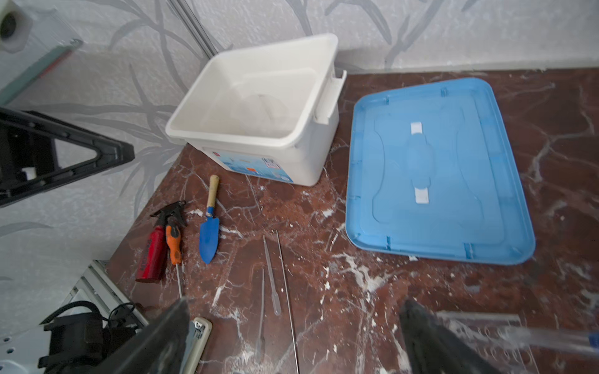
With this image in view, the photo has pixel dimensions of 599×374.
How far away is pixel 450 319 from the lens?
283mm

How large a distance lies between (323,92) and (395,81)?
10.54 inches

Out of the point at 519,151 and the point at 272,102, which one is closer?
the point at 519,151

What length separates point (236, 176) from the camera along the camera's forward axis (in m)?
0.554

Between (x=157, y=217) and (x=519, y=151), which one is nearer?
(x=519, y=151)

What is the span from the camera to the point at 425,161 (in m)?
0.386

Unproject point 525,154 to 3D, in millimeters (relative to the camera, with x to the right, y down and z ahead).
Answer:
(374, -50, 337)

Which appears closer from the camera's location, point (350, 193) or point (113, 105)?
point (350, 193)

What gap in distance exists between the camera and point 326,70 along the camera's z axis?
1.113 ft

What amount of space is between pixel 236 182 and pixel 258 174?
0.272ft

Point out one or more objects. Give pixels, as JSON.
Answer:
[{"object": "white bin", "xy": [227, 136]}]

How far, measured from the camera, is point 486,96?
389mm

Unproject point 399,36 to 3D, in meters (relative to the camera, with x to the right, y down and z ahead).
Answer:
(0.248, -0.327, 0.485)

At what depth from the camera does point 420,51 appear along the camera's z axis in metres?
0.491

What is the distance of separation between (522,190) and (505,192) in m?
0.018

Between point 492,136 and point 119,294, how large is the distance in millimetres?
851

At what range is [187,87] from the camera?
2.422 ft

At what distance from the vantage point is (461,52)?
45.6 cm
